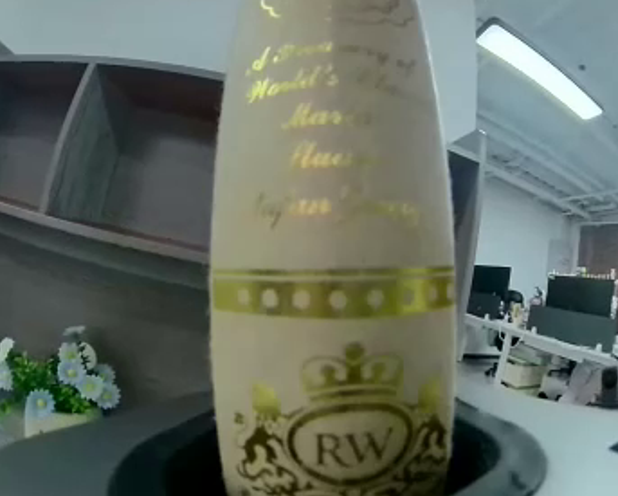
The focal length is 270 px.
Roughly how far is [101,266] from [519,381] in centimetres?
310.2

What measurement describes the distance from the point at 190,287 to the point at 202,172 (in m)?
0.185

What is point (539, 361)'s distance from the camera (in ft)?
6.680

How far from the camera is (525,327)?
82.35 inches

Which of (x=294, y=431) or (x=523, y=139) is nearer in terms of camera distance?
(x=294, y=431)

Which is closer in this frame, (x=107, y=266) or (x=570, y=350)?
(x=107, y=266)

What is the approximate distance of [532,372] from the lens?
6.703 feet

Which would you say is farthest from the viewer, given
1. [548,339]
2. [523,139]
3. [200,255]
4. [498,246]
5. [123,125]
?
[498,246]

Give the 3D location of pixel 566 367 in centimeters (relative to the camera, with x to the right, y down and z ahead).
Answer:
(357.2, 173.2, 270.9)

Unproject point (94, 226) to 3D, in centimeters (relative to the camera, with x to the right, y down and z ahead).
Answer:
(-34.0, -3.2, 37.5)

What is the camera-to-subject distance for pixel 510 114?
2116 mm

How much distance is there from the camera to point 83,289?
38.7 cm

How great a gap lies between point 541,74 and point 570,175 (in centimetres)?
259.6

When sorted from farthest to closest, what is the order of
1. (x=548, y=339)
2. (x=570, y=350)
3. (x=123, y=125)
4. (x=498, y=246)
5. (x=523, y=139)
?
(x=498, y=246), (x=523, y=139), (x=548, y=339), (x=570, y=350), (x=123, y=125)

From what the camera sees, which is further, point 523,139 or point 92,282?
point 523,139

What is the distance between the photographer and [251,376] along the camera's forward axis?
0.060m

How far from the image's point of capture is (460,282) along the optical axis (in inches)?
14.08

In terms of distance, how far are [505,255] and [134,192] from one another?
428.8cm

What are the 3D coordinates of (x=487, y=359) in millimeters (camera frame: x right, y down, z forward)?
(2534, 1644, 3296)

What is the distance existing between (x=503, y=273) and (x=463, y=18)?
9.198ft

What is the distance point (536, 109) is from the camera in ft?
6.207

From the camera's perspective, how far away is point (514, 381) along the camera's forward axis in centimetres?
206.2

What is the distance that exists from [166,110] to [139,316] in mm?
336
